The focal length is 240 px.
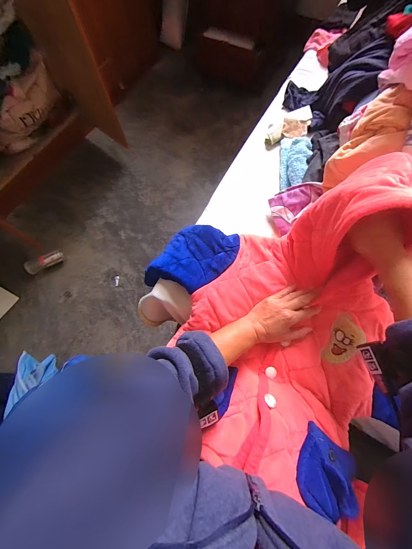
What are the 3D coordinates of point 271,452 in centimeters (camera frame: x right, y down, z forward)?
(9.4, 25.4, 33.8)

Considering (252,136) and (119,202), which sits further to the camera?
(119,202)

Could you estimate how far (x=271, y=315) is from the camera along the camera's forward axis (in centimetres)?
44.6

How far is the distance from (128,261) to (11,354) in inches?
22.48

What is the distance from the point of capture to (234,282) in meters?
0.483

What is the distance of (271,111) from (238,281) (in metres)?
0.535

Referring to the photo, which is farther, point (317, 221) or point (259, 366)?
point (259, 366)

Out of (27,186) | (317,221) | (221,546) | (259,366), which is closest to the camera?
(221,546)

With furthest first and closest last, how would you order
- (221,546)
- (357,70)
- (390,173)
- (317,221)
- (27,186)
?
(27,186) → (357,70) → (317,221) → (390,173) → (221,546)

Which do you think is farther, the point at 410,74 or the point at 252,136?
the point at 252,136

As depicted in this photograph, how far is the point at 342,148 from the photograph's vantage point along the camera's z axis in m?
0.449

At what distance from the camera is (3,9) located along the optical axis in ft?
2.812

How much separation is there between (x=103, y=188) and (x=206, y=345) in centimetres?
111.7

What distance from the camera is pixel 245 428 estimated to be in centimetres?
37.4

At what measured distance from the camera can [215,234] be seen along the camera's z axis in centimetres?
50.6

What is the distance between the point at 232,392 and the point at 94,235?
93.5 cm

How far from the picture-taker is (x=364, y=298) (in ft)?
1.453

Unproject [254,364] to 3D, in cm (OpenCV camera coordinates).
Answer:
(9.5, 17.8, 46.8)

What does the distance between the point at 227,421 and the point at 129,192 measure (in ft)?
3.633

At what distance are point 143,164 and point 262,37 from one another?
925 mm

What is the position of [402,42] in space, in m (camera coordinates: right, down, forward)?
(0.298, -0.353, 0.359)

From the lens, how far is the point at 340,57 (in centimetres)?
61.2

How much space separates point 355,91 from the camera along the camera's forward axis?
53.1cm
